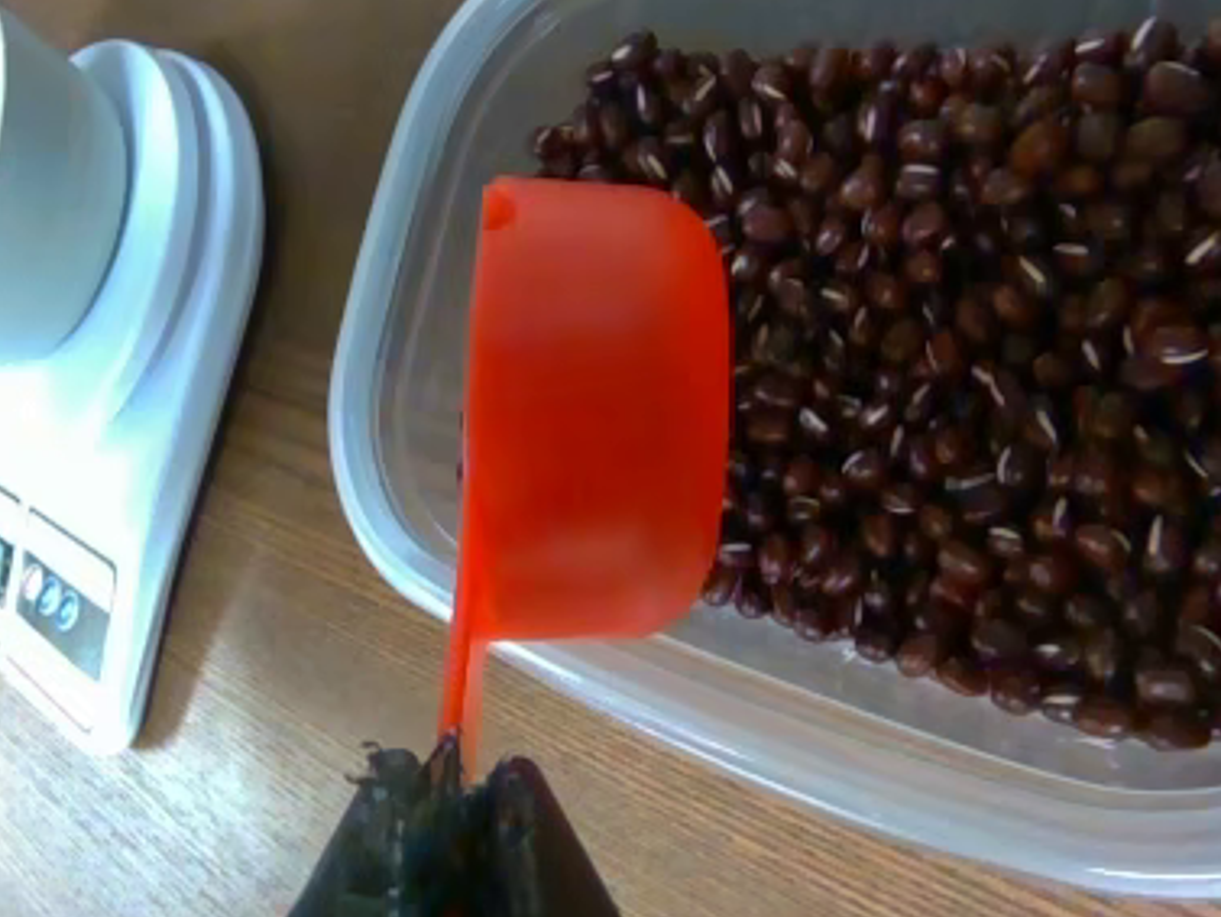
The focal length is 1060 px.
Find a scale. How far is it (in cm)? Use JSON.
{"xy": [82, 429], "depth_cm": 32.8}
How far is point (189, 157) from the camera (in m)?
0.313
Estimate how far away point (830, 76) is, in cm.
16.4
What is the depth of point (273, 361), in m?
0.324
